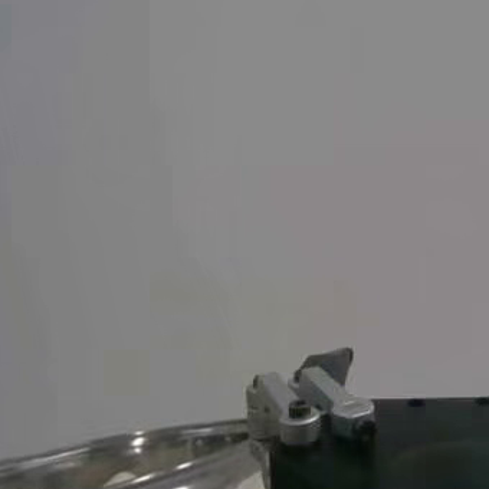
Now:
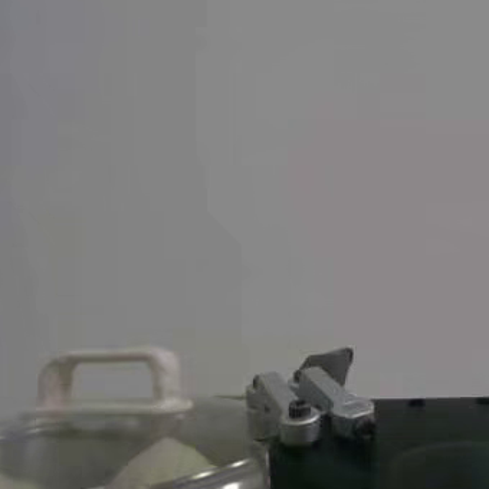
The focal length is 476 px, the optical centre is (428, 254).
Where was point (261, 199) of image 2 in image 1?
[219, 221]
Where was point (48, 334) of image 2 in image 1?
[7, 385]
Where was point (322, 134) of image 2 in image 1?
[275, 150]
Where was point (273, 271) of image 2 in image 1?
[238, 292]
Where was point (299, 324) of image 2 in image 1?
[270, 343]
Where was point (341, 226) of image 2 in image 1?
[303, 239]
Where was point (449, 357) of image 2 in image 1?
[426, 360]
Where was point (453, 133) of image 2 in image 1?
[406, 135]
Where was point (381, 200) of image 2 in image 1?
[341, 209]
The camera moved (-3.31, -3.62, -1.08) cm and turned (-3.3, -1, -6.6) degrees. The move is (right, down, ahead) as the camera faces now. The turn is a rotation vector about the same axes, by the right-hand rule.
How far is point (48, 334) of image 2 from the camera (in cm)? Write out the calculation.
Match in image 1: (7, 385)
Lens distortion: too large to triangulate
Depth by eye ~ 63.6 cm
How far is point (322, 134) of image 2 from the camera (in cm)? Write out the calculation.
Match in image 1: (275, 150)
Lens distortion: small
Corrected for the turn = (275, 150) rotated by (3.3, 1, 6.6) degrees = (296, 105)
Parallax in y = 105 - 134 = -29 px
Pixels from centre = 105 - 254 = -149 px
Depth = (focal length * move down - pixels from centre * move ahead) / parallax = (476 * (-3.62) - (-149) * (-1.08)) / (-29) = (-1723.12 - 160.92) / (-29) = -1884.04 / (-29) = 65.0 cm
